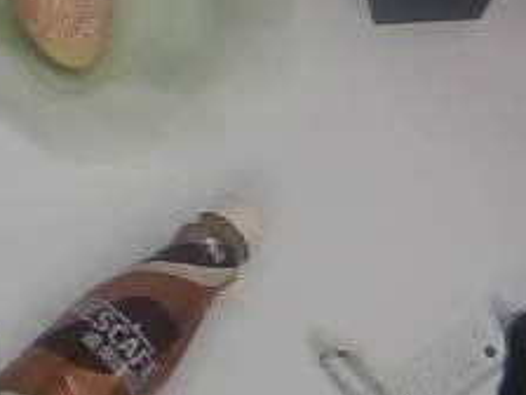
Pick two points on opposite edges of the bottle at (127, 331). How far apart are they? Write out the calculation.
Real size ≈ 5.1 cm
Edge pixels: (89, 293), (169, 372)
Size in the image = √((169 − 89)² + (372 − 293)²) = 112 px
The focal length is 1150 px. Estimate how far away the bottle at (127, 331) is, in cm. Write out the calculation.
Depth = focal length × real size ÷ size in the image = 1150 × 5.1 ÷ 112 = 52.4 cm
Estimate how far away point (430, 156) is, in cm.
66.1
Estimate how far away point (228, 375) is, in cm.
57.3
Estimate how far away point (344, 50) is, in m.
0.692
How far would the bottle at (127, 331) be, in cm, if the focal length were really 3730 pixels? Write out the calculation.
Depth = focal length × real size ÷ size in the image = 3730 × 5.1 ÷ 112 = 169.8 cm
